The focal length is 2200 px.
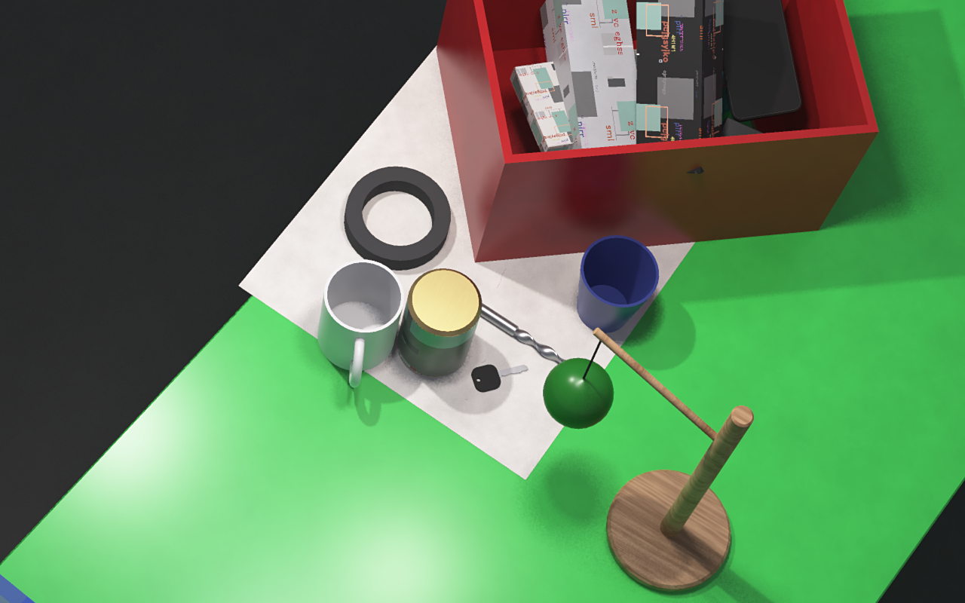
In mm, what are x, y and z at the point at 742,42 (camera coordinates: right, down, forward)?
(272, -271, 2297)

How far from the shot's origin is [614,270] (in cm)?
228.4

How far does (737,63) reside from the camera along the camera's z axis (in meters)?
2.292

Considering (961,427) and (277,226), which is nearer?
(961,427)

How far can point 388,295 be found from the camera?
221.6 cm

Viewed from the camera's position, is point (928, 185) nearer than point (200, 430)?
No

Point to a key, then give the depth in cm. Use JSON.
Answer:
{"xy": [491, 376], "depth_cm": 224.8}

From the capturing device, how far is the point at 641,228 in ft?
7.521

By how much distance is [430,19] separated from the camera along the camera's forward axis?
3.513m

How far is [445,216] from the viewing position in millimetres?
2293

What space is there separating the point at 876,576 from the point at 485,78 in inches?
25.09

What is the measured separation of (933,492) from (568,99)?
0.553m

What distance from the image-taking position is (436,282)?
216.5 centimetres

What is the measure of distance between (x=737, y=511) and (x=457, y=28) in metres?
0.574

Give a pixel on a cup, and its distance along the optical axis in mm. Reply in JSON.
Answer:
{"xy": [614, 282], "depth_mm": 2300}

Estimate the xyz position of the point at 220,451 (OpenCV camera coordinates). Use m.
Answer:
(-0.260, 0.148, 2.178)

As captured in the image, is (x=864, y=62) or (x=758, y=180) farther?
(x=864, y=62)

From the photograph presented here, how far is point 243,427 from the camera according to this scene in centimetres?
219.2

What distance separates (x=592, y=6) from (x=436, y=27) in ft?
4.203
